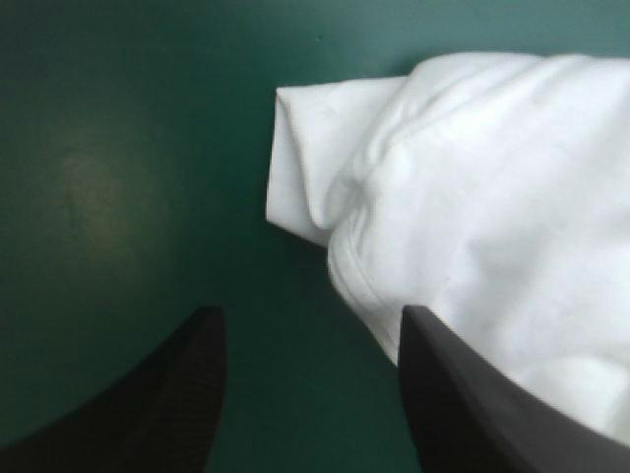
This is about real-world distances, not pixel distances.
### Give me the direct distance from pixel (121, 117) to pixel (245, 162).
Straight line: 3.9cm.

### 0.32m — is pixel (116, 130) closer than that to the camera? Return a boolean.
true

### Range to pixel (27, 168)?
I'd say 15.1cm.

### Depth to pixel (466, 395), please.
7.9cm.

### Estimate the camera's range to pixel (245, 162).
15.2cm or so.

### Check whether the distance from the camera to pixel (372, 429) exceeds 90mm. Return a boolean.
true

